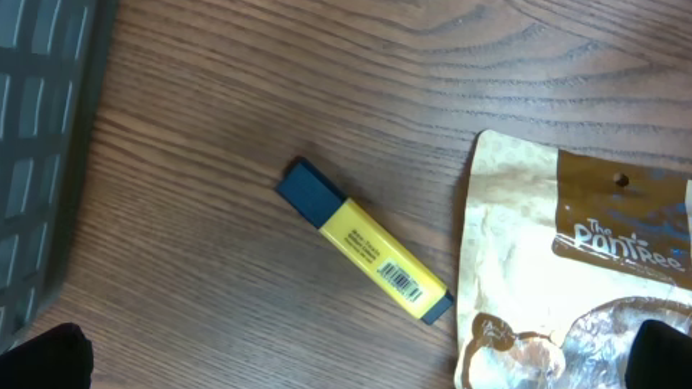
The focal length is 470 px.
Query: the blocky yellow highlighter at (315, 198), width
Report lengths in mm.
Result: 24 mm
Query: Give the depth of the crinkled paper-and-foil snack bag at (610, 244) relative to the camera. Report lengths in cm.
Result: 22 cm
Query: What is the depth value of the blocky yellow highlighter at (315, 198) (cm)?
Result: 25 cm
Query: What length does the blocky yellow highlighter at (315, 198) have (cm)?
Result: 11 cm
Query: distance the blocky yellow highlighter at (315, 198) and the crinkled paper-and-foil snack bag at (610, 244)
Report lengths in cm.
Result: 15 cm
